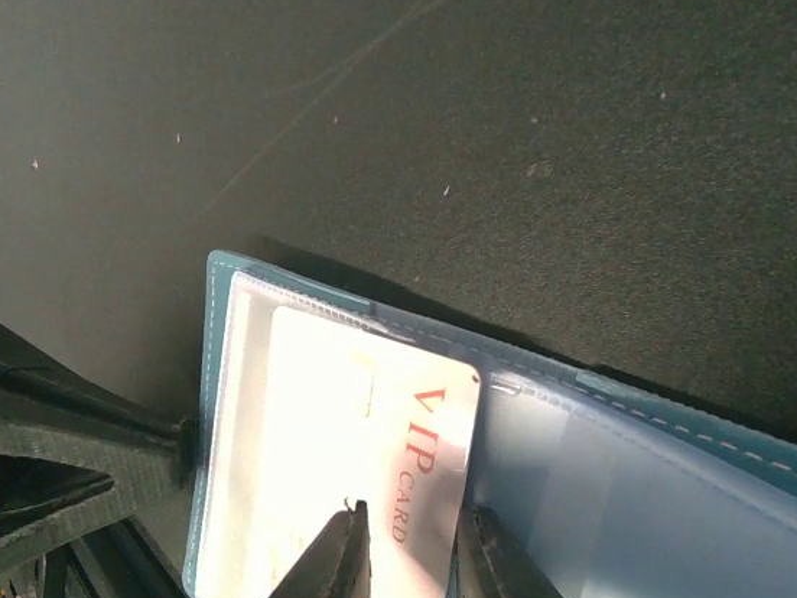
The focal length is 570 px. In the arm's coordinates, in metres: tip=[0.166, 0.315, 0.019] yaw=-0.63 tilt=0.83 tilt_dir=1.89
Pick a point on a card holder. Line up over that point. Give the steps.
Card holder: at (703, 539)
Going straight down, the gripper lands at: (435, 531)
Error right in the image ~ 0.042 m
Error up in the image ~ 0.006 m
Image right, in the arm's axes = (cos(yaw), sin(yaw)) = (cos(-0.63), sin(-0.63)) = (0.808, -0.589)
Image up, in the arm's axes = (-sin(yaw), cos(yaw)) = (0.589, 0.808)
Move = error right * image right + error up * image up = 0.042 * (0.808, -0.589) + 0.006 * (0.589, 0.808) = (0.037, -0.020) m
New position = tip + move = (0.166, 0.315) + (0.037, -0.020) = (0.203, 0.295) m
Length of the move = sqrt(0.037**2 + (-0.020)**2) = 0.042 m
Lined up already (within 0.02 m)? 0.042 >= 0.02, so no
